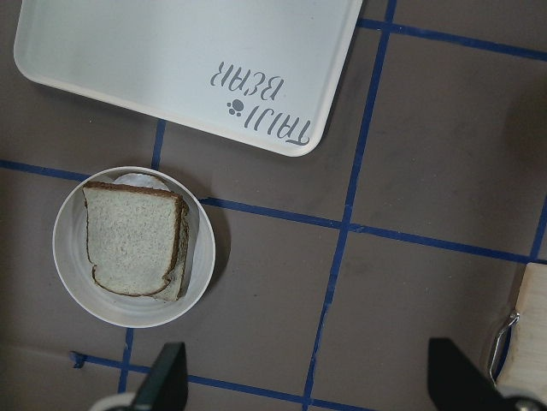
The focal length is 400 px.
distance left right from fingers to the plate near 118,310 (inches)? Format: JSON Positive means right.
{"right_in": -8.5}

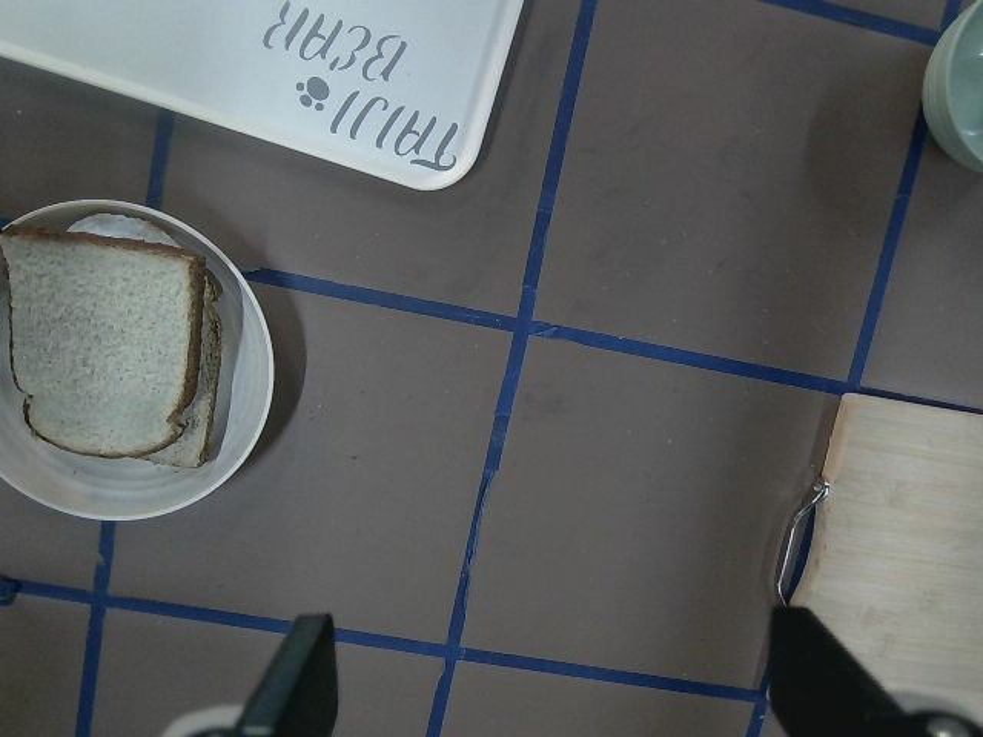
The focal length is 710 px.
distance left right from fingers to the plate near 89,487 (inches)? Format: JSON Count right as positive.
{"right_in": -11.0}

